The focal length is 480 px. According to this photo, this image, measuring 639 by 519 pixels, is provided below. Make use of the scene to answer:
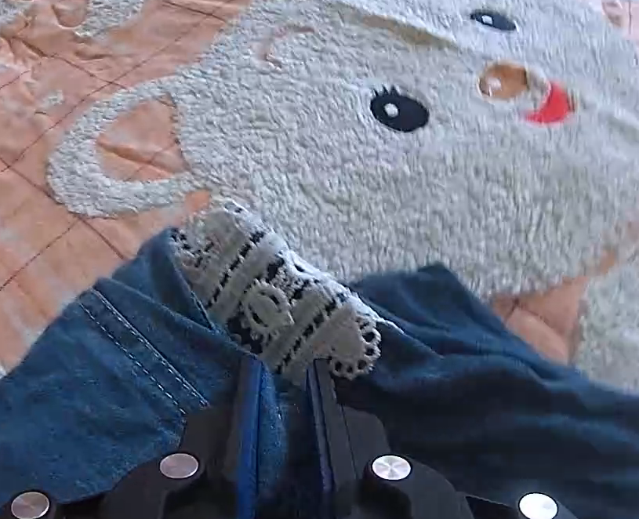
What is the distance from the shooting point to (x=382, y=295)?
0.14 metres

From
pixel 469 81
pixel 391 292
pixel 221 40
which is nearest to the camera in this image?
pixel 391 292

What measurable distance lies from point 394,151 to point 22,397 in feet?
0.55

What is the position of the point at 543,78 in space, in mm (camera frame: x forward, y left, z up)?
(223, -120, 95)

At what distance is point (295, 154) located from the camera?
203mm

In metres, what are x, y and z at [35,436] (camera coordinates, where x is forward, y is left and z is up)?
(0.097, 0.069, -0.044)

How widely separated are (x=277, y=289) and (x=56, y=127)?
0.19 m

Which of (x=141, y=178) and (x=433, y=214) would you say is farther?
(x=141, y=178)

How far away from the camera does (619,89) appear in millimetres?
218

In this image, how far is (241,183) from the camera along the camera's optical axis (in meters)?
0.20

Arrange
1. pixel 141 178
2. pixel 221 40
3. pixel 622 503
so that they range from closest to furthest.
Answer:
pixel 622 503, pixel 141 178, pixel 221 40

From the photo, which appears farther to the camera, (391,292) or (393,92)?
(393,92)

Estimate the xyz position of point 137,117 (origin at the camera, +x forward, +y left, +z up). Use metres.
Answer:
(0.226, 0.092, 0.073)

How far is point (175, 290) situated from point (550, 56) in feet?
0.78

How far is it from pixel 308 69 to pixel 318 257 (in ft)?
0.38

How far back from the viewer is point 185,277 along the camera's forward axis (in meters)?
0.13

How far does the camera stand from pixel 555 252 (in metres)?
0.17

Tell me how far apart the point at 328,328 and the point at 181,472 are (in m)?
0.06

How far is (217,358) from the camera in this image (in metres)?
0.11

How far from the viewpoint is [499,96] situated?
0.22 m

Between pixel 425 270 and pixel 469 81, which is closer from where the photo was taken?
pixel 425 270

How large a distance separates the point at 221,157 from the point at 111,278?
0.09m

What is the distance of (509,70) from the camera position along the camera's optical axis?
0.23 m
